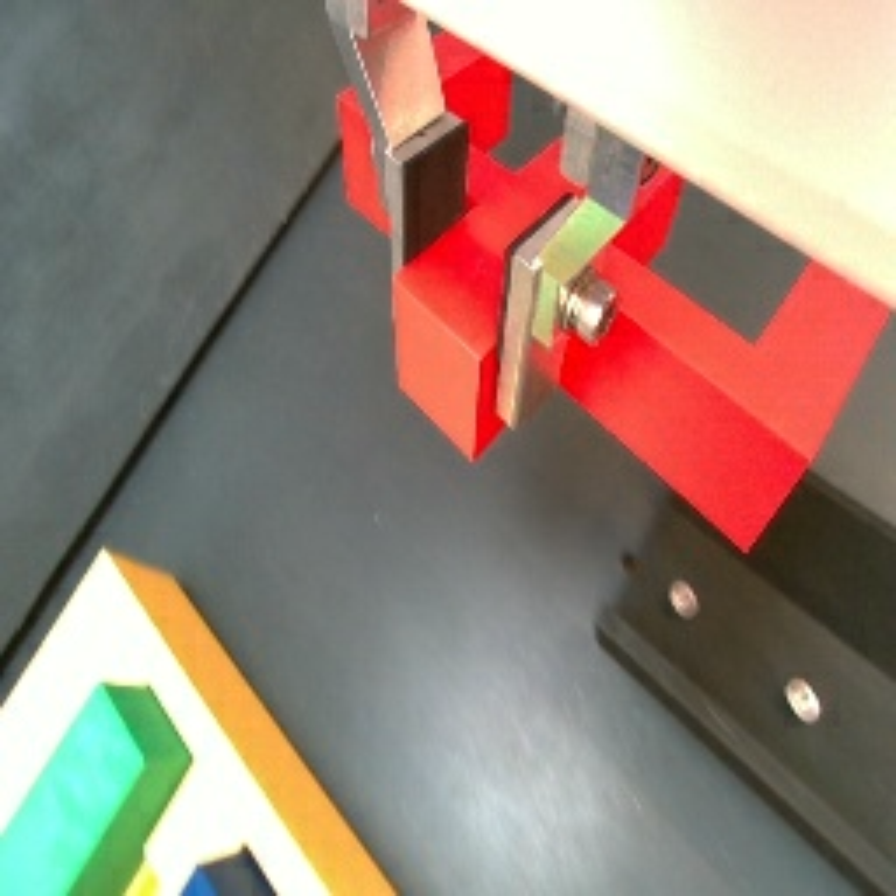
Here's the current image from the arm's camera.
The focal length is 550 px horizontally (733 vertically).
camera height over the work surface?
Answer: It's 26.8 centimetres up.
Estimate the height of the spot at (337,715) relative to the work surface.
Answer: It's 0.0 centimetres up.
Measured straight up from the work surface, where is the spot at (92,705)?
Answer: It's 8.2 centimetres up.
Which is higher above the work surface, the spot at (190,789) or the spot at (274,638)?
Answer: The spot at (190,789) is higher.
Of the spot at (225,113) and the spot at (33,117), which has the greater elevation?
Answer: It's the spot at (33,117).
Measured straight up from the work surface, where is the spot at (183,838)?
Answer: Its height is 5.4 centimetres.
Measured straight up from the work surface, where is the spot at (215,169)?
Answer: It's 4.3 centimetres up.
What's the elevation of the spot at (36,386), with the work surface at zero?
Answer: It's 5.3 centimetres up.
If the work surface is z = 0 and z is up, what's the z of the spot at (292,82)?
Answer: It's 3.8 centimetres up.
